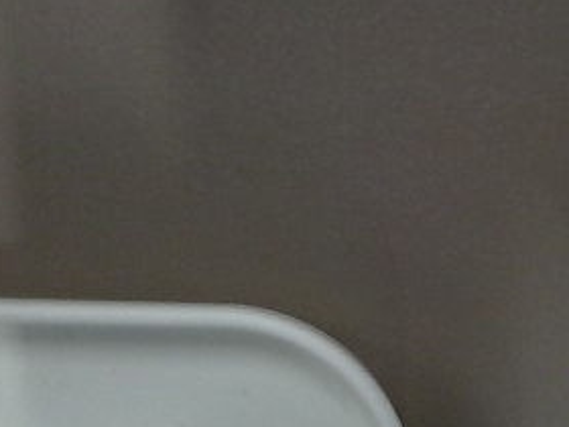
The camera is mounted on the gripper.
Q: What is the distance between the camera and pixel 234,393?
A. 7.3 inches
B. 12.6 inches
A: A
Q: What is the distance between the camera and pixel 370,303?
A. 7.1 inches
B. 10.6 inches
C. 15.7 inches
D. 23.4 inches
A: A
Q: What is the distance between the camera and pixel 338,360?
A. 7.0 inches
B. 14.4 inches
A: A
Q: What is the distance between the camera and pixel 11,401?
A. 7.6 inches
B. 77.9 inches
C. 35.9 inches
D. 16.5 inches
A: A
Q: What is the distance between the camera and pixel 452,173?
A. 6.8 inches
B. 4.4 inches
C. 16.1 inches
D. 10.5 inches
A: A
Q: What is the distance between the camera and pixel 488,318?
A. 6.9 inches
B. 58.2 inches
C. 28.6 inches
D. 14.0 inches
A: A
